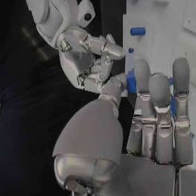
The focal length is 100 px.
Subtracting the depth of pixel column 155, row 23 from that of pixel column 138, row 21 gives 4.6 centimeters.
Comparing pixel column 58, row 72 with pixel column 137, row 39, the object at greater depth is pixel column 58, row 72.
In camera coordinates, pixel column 145, row 30 has a depth of 19.0 centimeters.
Depth comparison of pixel column 52, row 93 and pixel column 160, row 20: the farther is pixel column 52, row 93.
In the real scene, pixel column 145, row 30 and pixel column 137, row 39 are separated by 4.3 centimeters, point to point.
